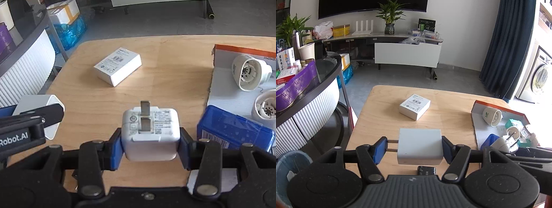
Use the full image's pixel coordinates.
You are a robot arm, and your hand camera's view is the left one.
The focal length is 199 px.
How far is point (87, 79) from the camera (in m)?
0.389
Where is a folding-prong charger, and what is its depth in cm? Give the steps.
Pixel: (150, 134)
Opposite edges: (121, 131), (180, 131)
Span in the image = 180 - 121 = 59 px
True span ~ 3.5 cm
Depth = focal length * true span / span in the image = 199 * 3.5 / 59 = 11.8 cm
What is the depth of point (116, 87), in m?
0.357
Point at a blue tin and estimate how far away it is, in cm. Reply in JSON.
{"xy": [236, 128], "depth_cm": 19.4}
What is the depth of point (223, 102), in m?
0.292
